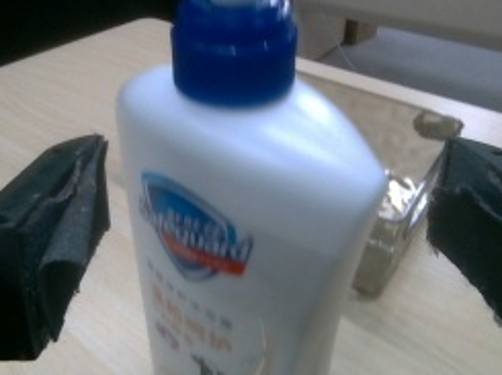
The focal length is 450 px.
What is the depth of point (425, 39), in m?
2.44
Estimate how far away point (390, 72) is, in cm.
207.5
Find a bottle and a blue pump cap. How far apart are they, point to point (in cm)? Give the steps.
Bottle: at (255, 175), depth: about 12.0 cm
Blue pump cap: at (234, 42), depth: about 11.4 cm
Gap across the image: about 3.5 cm
Depth gap = 12.0 - 11.4 = 0.6 cm
Straight-line distance = sqrt(gap across the image^2 + depth gap^2) = sqrt(3.5^2 + 0.6^2) = 3.6 cm
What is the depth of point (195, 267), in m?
0.15
